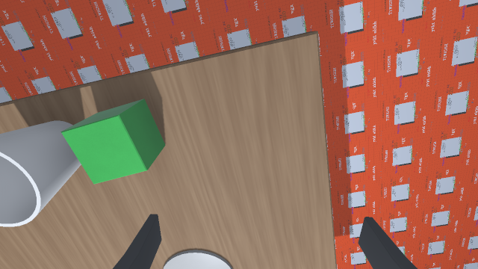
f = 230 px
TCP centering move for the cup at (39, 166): 16.2 cm left / 0.3 cm up.
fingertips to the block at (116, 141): 10.9 cm left / 1.7 cm up / 7.4 cm forward.
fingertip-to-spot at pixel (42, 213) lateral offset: 24.8 cm left.
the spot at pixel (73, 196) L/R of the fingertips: Left.
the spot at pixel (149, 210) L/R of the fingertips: Left.
